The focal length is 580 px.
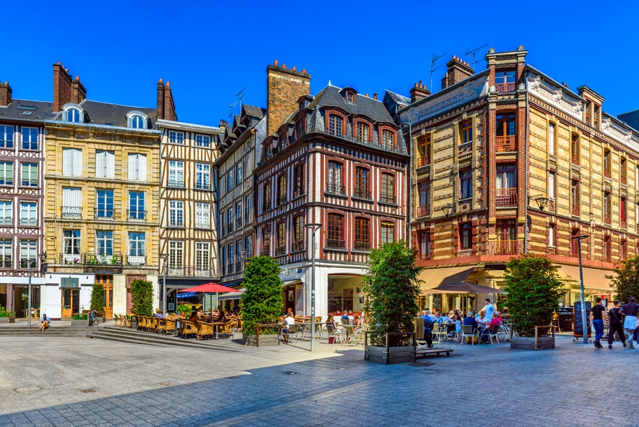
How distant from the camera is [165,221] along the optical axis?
36469mm

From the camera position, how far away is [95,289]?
29891 millimetres

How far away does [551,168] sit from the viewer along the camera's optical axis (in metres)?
23.5

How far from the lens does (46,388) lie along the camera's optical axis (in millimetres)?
9219

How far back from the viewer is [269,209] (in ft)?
92.6

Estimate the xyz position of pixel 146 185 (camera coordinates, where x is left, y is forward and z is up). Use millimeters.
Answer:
(10756, 35812, 1750)

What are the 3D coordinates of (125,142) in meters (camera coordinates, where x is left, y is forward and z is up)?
(12.05, 35.75, 4.41)

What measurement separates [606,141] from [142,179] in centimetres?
2611

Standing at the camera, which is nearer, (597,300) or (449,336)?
(597,300)

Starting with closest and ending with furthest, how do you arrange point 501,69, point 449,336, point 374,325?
point 374,325
point 449,336
point 501,69

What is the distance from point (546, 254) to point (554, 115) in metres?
5.89

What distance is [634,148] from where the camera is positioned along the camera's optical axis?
29.8m

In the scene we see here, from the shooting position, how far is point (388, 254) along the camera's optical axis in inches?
480

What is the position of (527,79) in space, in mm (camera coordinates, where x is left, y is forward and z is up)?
(-8154, 22562, 5261)

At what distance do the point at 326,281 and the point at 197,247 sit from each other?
15.3 m

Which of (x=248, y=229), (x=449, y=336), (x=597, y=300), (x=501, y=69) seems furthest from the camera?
(x=248, y=229)

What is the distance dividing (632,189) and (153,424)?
29319 millimetres

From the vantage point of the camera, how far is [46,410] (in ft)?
24.7

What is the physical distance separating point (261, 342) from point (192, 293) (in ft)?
59.6

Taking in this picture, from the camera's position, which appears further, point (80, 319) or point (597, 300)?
point (80, 319)

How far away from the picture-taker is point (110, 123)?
1430 inches

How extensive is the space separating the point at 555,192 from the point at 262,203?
45.3ft

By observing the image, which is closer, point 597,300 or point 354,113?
point 597,300
